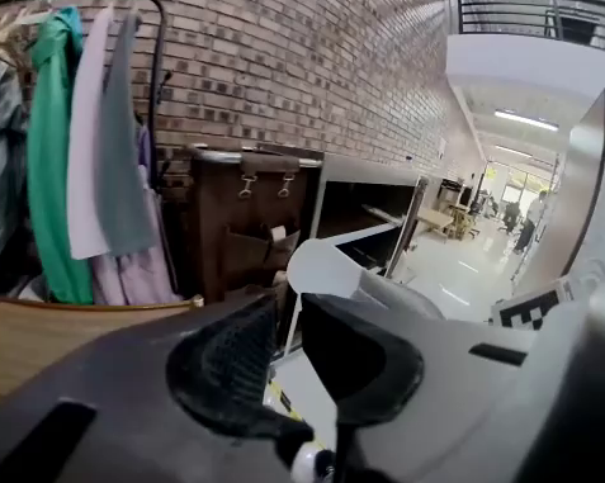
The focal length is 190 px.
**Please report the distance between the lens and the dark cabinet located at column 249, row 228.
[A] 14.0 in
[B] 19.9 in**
[B] 19.9 in

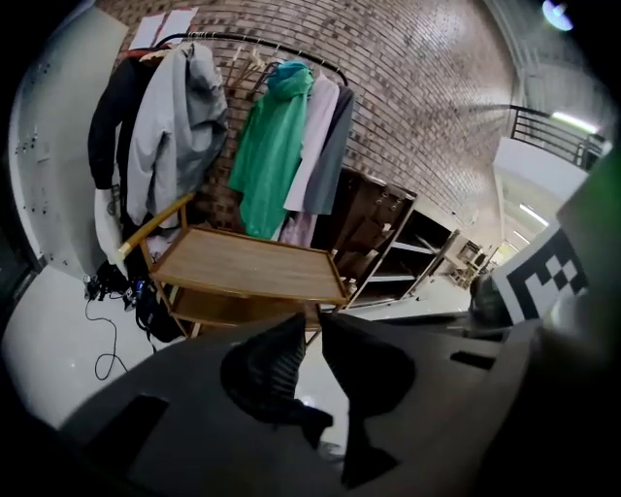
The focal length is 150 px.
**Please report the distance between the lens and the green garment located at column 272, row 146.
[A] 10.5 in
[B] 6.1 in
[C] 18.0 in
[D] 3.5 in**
[C] 18.0 in

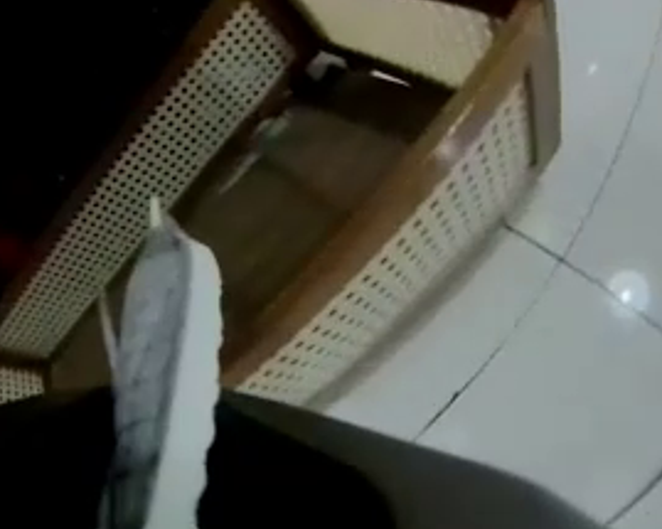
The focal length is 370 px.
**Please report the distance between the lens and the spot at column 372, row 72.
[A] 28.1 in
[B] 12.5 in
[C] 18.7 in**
[C] 18.7 in

